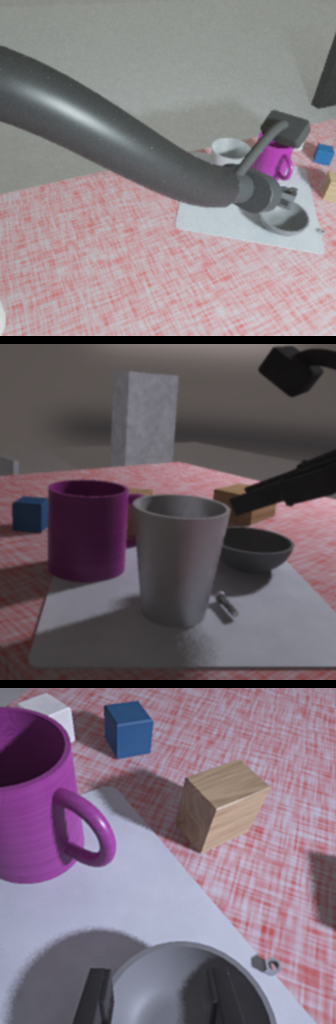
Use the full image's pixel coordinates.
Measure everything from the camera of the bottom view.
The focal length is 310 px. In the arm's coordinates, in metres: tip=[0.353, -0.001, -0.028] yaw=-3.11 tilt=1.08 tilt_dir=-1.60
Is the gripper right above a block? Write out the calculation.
Block: at (220, 804)
Where the gripper would land if it went straight down: (145, 1018)
Offset right in the picture ~ 0.044 m
Offset up in the picture ~ 0.126 m
Picture right, in the arm's axes = (cos(yaw), sin(yaw)) = (cos(-3.11), sin(-3.11)) = (-1.000, -0.032)
Picture up, in the arm's axes = (-sin(yaw), cos(yaw)) = (0.032, -1.000)
Move = offset right * picture right + offset up * picture up = 0.044 * (-1.000, -0.032) + 0.126 * (0.032, -1.000) = (-0.040, -0.127) m
New position = tip + move = (0.353, -0.001) + (-0.040, -0.127) = (0.313, -0.128) m
Distance to move = sqrt((-0.040)**2 + (-0.127)**2) = 0.133 m
Lined up (within 0.02 m)? 0.133 >= 0.02, so no
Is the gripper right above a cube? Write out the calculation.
Cube: at (127, 728)
Where the gripper would land if it went straight down: (145, 1018)
Offset right in the picture ~ -0.022 m
Offset up in the picture ~ 0.232 m
Picture right, in the arm's axes = (cos(yaw), sin(yaw)) = (cos(-3.11), sin(-3.11)) = (-1.000, -0.032)
Picture up, in the arm's axes = (-sin(yaw), cos(yaw)) = (0.032, -1.000)
Move = offset right * picture right + offset up * picture up = -0.022 * (-1.000, -0.032) + 0.232 * (0.032, -1.000) = (0.029, -0.231) m
New position = tip + move = (0.353, -0.001) + (0.029, -0.231) = (0.382, -0.232) m
Distance to move = sqrt(0.029**2 + (-0.231)**2) = 0.233 m
Lined up (within 0.02 m)? 0.233 >= 0.02, so no
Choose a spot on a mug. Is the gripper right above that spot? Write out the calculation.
Mug: at (21, 814)
Where the gripper would land if it went straight down: (145, 1018)
Offset right in the picture ~ -0.070 m
Offset up in the picture ~ 0.087 m
Picture right, in the arm's axes = (cos(yaw), sin(yaw)) = (cos(-3.11), sin(-3.11)) = (-1.000, -0.032)
Picture up, in the arm's axes = (-sin(yaw), cos(yaw)) = (0.032, -1.000)
Move = offset right * picture right + offset up * picture up = -0.070 * (-1.000, -0.032) + 0.087 * (0.032, -1.000) = (0.073, -0.085) m
New position = tip + move = (0.353, -0.001) + (0.073, -0.085) = (0.426, -0.086) m
Distance to move = sqrt(0.073**2 + (-0.085)**2) = 0.112 m
Lined up (within 0.02 m)? 0.112 >= 0.02, so no
